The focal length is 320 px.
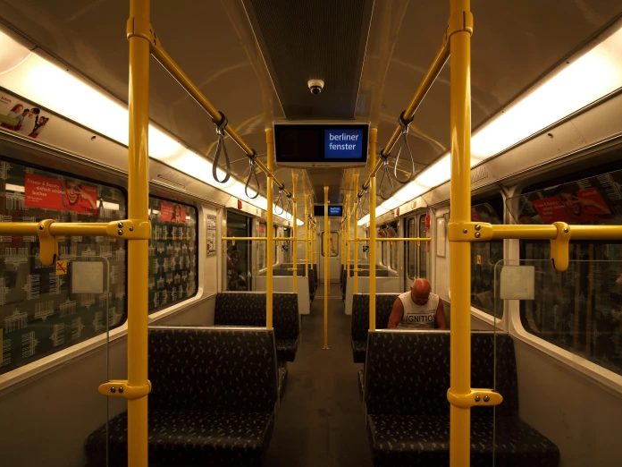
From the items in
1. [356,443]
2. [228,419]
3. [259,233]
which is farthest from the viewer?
[259,233]

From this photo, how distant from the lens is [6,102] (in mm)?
1512

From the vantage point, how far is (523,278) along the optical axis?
1.05m

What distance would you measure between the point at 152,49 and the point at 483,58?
1.65 meters

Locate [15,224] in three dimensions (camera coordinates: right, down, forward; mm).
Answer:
(-858, -27, 946)

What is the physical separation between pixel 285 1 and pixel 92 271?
133 cm

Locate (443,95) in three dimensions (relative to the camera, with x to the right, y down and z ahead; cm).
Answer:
(95, -99, 223)

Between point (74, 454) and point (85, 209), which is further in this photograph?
point (85, 209)

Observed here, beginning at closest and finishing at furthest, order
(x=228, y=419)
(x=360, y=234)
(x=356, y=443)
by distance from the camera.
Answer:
(x=228, y=419)
(x=356, y=443)
(x=360, y=234)

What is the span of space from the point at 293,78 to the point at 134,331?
1.74m

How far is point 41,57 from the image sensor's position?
5.15 ft

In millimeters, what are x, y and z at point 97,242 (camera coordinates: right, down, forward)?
(-1731, 78, 2626)

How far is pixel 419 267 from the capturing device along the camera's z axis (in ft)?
18.9

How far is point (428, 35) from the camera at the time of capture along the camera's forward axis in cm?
171

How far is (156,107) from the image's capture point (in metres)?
2.39

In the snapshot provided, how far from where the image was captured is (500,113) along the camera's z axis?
2.09 meters

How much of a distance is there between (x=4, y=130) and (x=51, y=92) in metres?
0.30

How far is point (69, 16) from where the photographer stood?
142cm

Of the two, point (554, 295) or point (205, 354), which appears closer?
point (554, 295)

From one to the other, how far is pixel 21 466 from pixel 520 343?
3.32m

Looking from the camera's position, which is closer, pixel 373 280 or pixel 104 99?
pixel 104 99

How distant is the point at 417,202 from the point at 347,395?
9.90 ft

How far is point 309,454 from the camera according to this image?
259 cm
